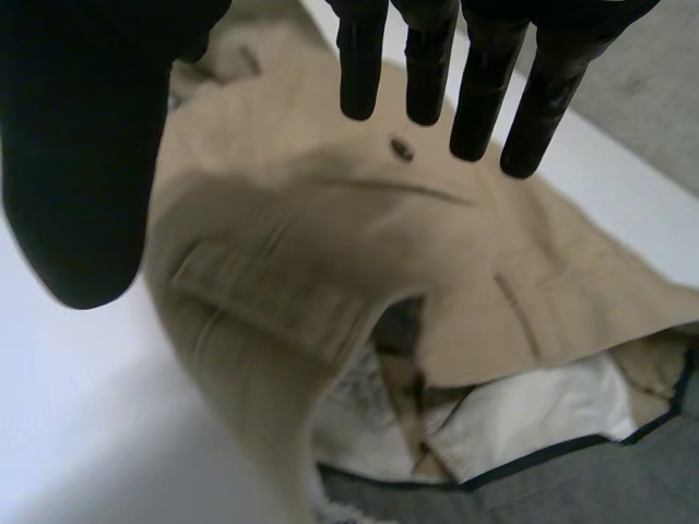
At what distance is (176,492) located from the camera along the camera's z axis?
311 mm

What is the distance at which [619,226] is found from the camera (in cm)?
53.7

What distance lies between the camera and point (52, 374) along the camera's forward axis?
0.328 m

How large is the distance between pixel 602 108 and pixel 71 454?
31.10 inches

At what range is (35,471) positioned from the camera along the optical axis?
0.298 metres

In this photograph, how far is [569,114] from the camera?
2.216ft

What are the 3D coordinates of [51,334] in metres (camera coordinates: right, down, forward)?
(-0.235, 0.061, 0.342)

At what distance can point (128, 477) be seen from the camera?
309 mm

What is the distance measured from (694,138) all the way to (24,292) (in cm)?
83.0

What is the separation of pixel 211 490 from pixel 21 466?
0.131 m

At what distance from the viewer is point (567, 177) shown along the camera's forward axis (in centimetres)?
56.5

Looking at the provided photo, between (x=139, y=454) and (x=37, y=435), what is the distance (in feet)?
0.237

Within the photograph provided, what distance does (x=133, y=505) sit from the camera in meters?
0.301

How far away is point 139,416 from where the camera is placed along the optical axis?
32.9cm

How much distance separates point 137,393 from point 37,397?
0.069 m

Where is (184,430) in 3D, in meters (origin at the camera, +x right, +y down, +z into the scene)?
(-0.126, 0.134, 0.333)

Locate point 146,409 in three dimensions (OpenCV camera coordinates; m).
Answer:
(-0.154, 0.118, 0.332)

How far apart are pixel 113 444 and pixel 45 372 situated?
0.078 metres
